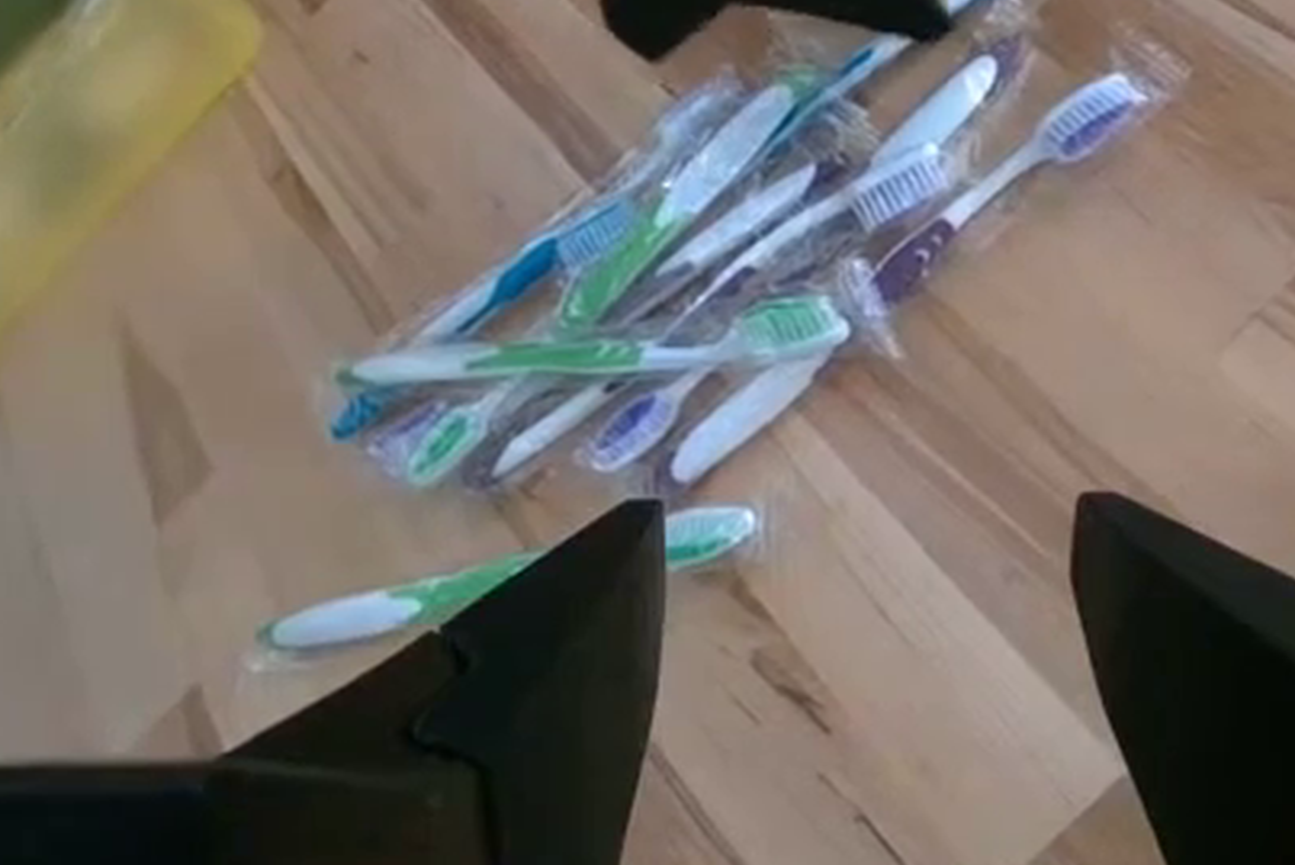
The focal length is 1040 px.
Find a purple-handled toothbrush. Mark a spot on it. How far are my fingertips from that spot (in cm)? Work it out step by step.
Where the fingertips would meet: pixel (888, 531), depth ≈ 10.9 cm
Purple-handled toothbrush: pixel (1107, 101), depth ≈ 29.8 cm
Ahead = object depth − fingertip depth = 29.8 − 10.9 = 18.9 cm
Right of the fingertips ≈ 8.1 cm
Down from the fingertips ≈ -9.1 cm
Straight-line distance = √(ahead² + right² + down²) = √(18.9² + 8.1² + (-9.1)²) = 22.5 cm
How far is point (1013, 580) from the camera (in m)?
0.269
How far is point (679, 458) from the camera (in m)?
0.312
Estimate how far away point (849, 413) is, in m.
0.304
